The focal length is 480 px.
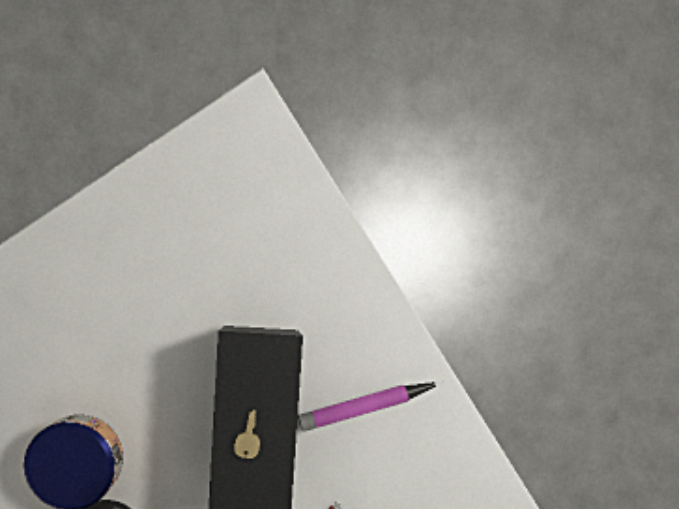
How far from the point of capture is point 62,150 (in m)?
1.039

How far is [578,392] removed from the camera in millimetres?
1179

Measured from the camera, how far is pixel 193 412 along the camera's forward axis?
44.0 centimetres

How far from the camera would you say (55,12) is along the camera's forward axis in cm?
106.3

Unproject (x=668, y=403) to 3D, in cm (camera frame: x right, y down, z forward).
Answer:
(75.6, 36.4, 121.0)

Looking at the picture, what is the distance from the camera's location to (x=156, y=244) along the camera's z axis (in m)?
0.449

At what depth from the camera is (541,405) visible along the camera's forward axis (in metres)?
1.162

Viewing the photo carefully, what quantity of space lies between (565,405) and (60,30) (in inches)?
56.09

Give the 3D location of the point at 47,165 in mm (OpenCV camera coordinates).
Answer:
(-659, -194, 1031)

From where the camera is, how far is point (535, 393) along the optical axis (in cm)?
116.2

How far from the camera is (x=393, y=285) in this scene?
482mm

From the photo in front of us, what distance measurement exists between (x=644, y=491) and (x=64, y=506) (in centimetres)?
130.2
